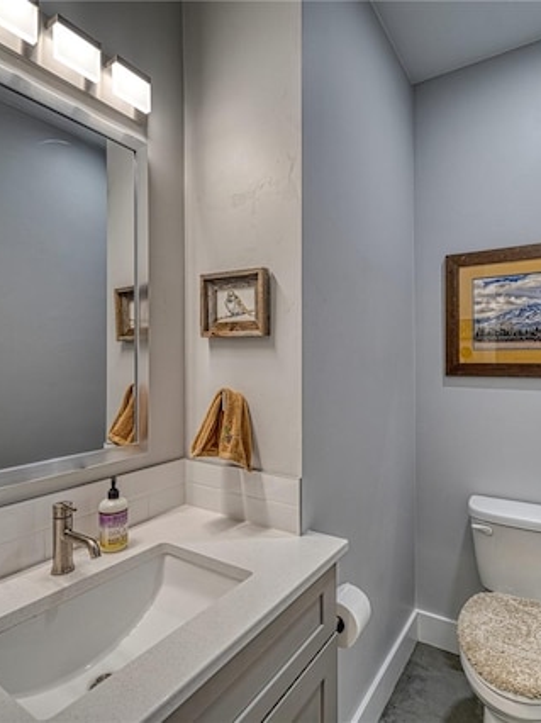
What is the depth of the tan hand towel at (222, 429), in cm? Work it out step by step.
Opposite edges: (223, 387), (223, 461)
Real size ≈ 21.1 cm
Size in pixels = 461 - 387 = 74 px
Focal length ≈ 460 px
Distance = focal length * real size / size in pixels = 460 * 21.1 / 74 = 131.2 cm
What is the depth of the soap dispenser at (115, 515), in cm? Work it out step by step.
Opposite edges: (113, 476), (113, 553)
Real size ≈ 19.2 cm
Size in pixels = 553 - 476 = 77 px
Distance = focal length * real size / size in pixels = 460 * 19.2 / 77 = 114.7 cm
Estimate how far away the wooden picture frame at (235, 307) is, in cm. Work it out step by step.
Opposite edges: (199, 303), (270, 303)
Real size ≈ 21.0 cm
Size in pixels = 270 - 199 = 71 px
Distance = focal length * real size / size in pixels = 460 * 21.0 / 71 = 136.1 cm
